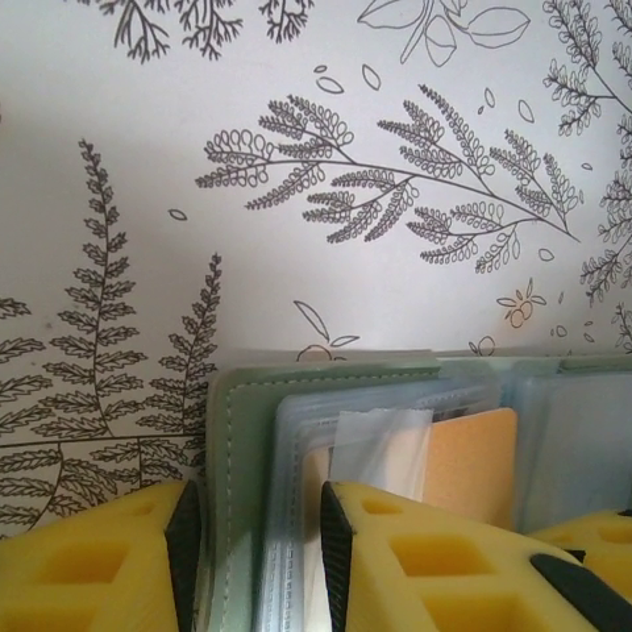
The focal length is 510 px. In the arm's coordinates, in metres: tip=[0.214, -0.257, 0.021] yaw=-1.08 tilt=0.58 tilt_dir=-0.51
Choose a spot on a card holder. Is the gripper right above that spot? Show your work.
Card holder: pixel (236, 435)
Where the gripper would land: (250, 495)
Error right in the image ≈ -0.002 m
Error up in the image ≈ 0.013 m
Image right, in the arm's axes = (cos(yaw), sin(yaw)) = (cos(-1.08), sin(-1.08)) = (0.471, -0.882)
Image up, in the arm's axes = (-sin(yaw), cos(yaw)) = (0.882, 0.471)
Move = error right · image right + error up · image up = -0.002 · (0.471, -0.882) + 0.013 · (0.882, 0.471) = (0.011, 0.008) m
Target = tip + move = (0.214, -0.257) + (0.011, 0.008) = (0.225, -0.249) m
Length of the move = √(0.011² + 0.008²) = 0.014 m
Lined up (within 0.02 m)? 0.014 < 0.02, so yes
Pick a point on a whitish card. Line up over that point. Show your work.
Whitish card: pixel (385, 448)
Where the gripper would land: (250, 495)
Error right in the image ≈ 0.031 m
Error up in the image ≈ 0.004 m
Image right, in the arm's axes = (cos(yaw), sin(yaw)) = (cos(-1.08), sin(-1.08)) = (0.471, -0.882)
Image up, in the arm's axes = (-sin(yaw), cos(yaw)) = (0.882, 0.471)
Move = error right · image right + error up · image up = 0.031 · (0.471, -0.882) + 0.004 · (0.882, 0.471) = (0.018, -0.025) m
Target = tip + move = (0.214, -0.257) + (0.018, -0.025) = (0.232, -0.282) m
Length of the move = √(0.018² + (-0.025)²) = 0.031 m
Lined up before the move (within 0.02 m)? 0.031 ≥ 0.02, so no
